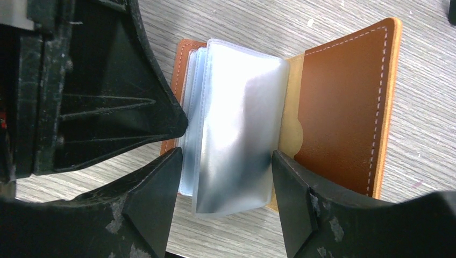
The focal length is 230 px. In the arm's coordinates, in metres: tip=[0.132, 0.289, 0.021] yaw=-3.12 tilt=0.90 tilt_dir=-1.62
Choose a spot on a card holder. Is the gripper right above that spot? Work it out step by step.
Card holder: pixel (333, 126)
Where the gripper would land: (224, 156)
Error right in the image: about 0.049 m
Error up in the image: about 0.018 m
Image right, in the arm's axes = (cos(yaw), sin(yaw)) = (cos(-3.12), sin(-3.12)) = (-1.000, -0.022)
Image up, in the arm's axes = (-sin(yaw), cos(yaw)) = (0.022, -1.000)
Move = error right * image right + error up * image up = 0.049 * (-1.000, -0.022) + 0.018 * (0.022, -1.000) = (-0.049, -0.019) m
Goal = tip + move = (0.132, 0.289) + (-0.049, -0.019) = (0.083, 0.270) m
Length of the move = sqrt((-0.049)^2 + (-0.019)^2) = 0.053 m
Lined up (within 0.02 m)? 0.053 >= 0.02, so no
